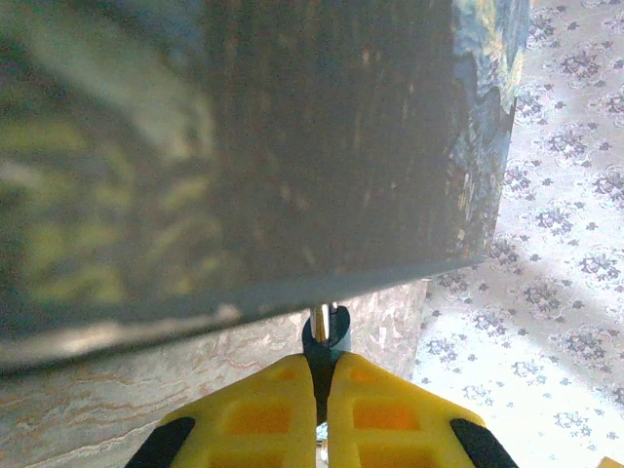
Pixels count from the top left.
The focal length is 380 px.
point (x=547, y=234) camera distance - 57.2 cm
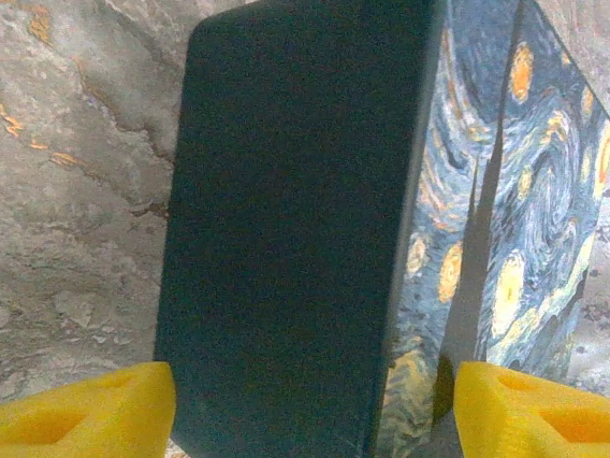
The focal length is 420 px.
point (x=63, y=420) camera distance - 7.1 cm
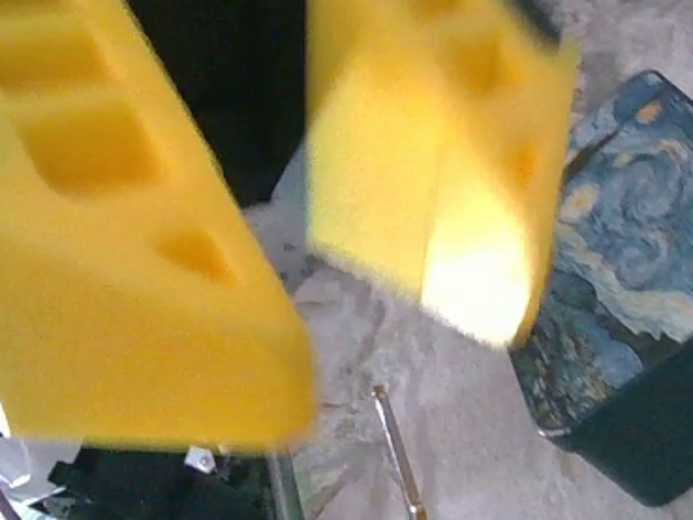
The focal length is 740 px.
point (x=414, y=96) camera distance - 8.9 cm
